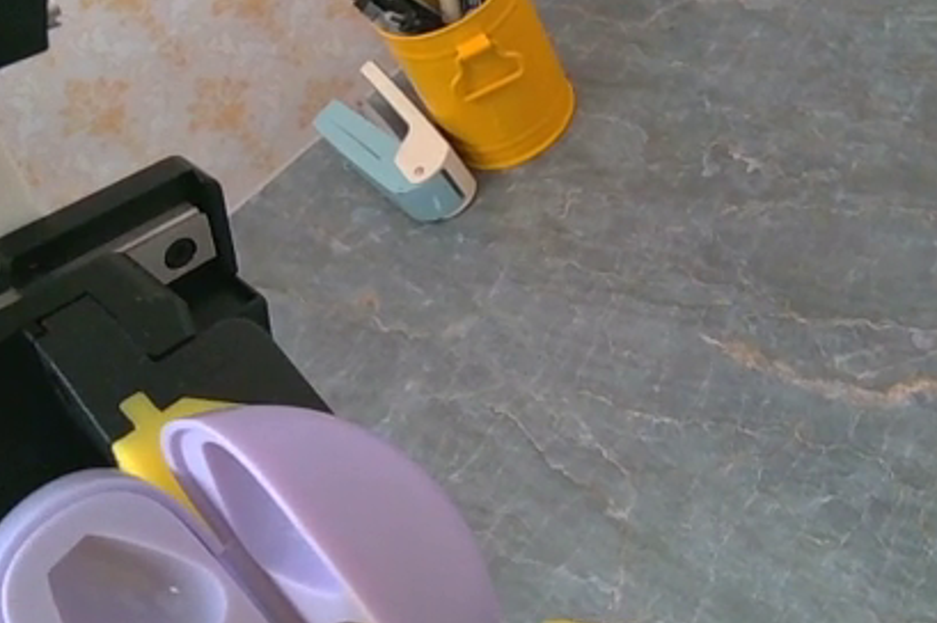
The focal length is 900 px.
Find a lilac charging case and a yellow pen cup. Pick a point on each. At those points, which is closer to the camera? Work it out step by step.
Lilac charging case: at (317, 530), depth ≈ 8.1 cm
Yellow pen cup: at (491, 81), depth ≈ 52.9 cm
Depths: 8.1 < 52.9
Closer: lilac charging case
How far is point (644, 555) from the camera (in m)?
0.412
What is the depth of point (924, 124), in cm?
47.8
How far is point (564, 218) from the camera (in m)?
0.545
